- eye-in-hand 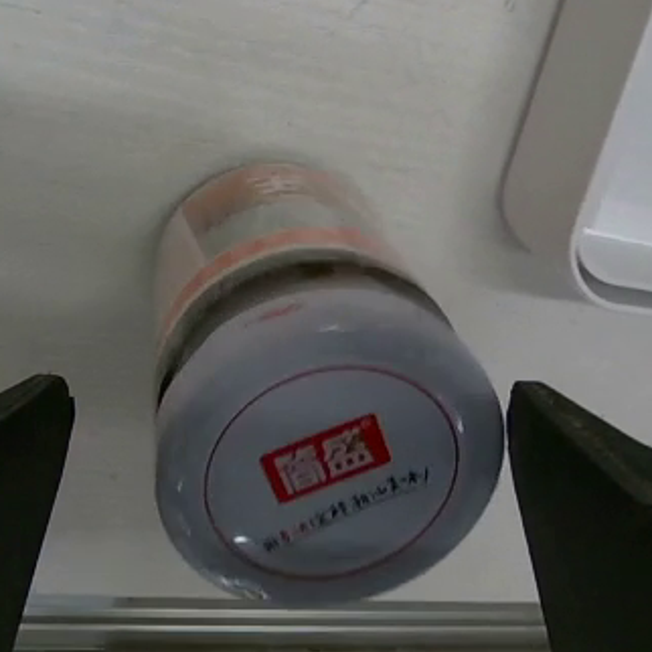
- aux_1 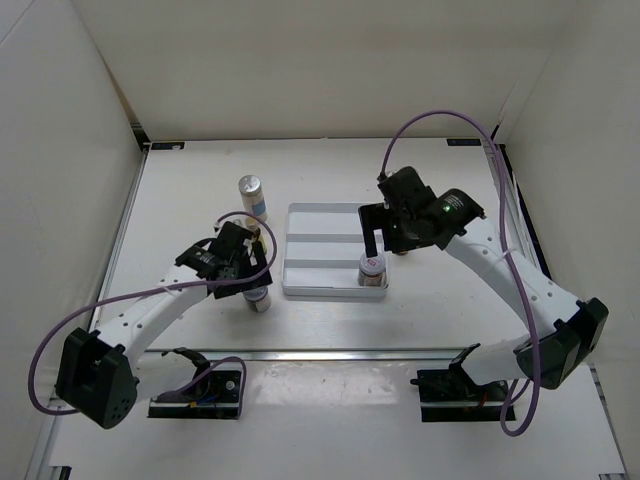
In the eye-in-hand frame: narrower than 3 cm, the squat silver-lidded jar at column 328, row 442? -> nope
